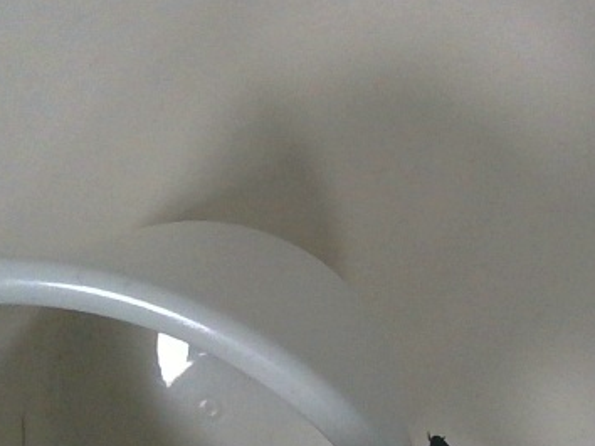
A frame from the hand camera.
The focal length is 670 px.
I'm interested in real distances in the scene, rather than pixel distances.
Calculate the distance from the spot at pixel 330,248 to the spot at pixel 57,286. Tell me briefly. It comes to 0.119 m.
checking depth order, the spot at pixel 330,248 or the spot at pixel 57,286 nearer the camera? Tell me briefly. Pretty sure it's the spot at pixel 57,286.
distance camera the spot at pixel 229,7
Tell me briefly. Roughly 0.183 m.
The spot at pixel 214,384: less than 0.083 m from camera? No.
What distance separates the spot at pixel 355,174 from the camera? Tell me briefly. Depth: 0.181 m.
